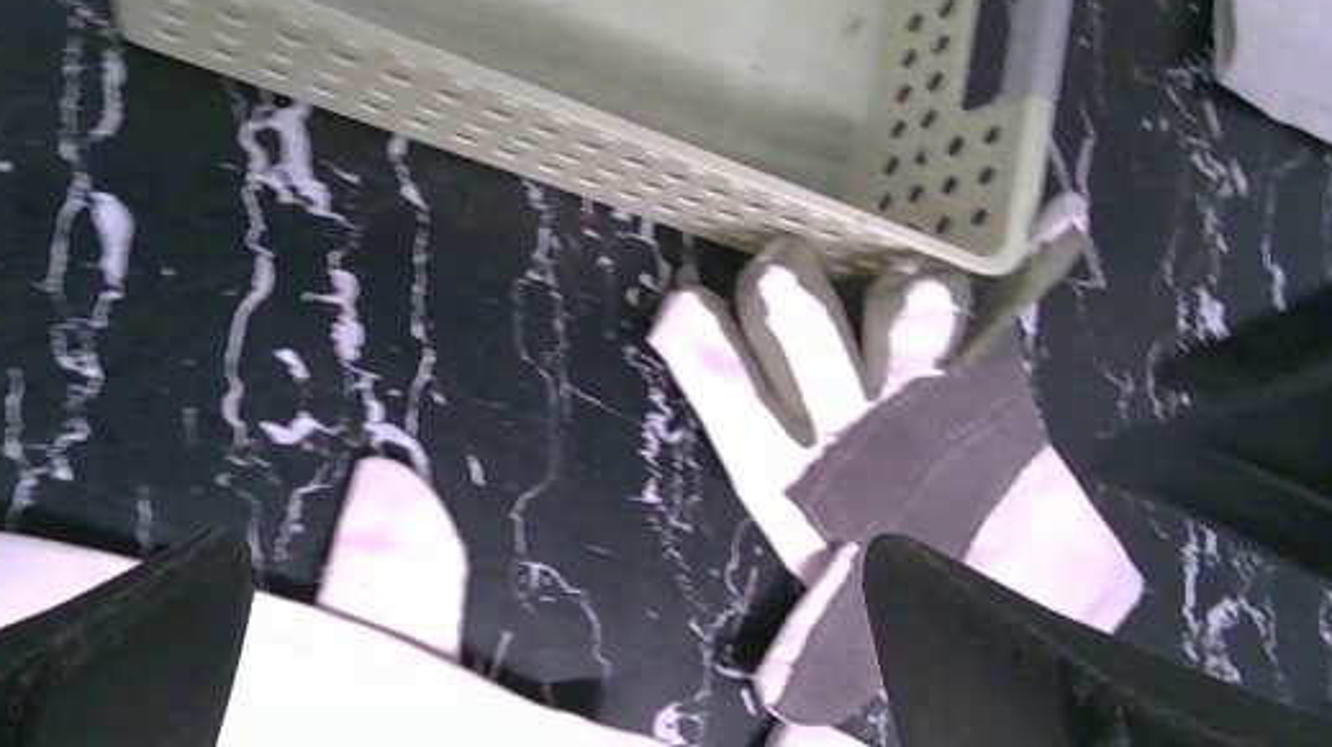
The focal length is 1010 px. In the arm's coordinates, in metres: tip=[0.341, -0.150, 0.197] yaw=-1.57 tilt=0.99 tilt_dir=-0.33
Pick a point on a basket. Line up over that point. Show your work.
Basket: pixel (532, 150)
Spot straight below the gripper: (303, 506)
Error right in the picture: about 0.061 m
Error up in the picture: about 0.111 m
Picture right, in the arm's axes = (cos(yaw), sin(yaw)) = (cos(-1.57), sin(-1.57)) = (0.001, -1.000)
Picture up, in the arm's axes = (-sin(yaw), cos(yaw)) = (1.000, 0.001)
Move = error right * picture right + error up * picture up = 0.061 * (0.001, -1.000) + 0.111 * (1.000, 0.001) = (0.111, -0.061) m
New position = tip + move = (0.341, -0.150) + (0.111, -0.061) = (0.452, -0.211) m
Distance to move = sqrt(0.111^2 + (-0.061)^2) = 0.127 m
Lined up before the move (within 0.02 m)? 0.127 >= 0.02, so no
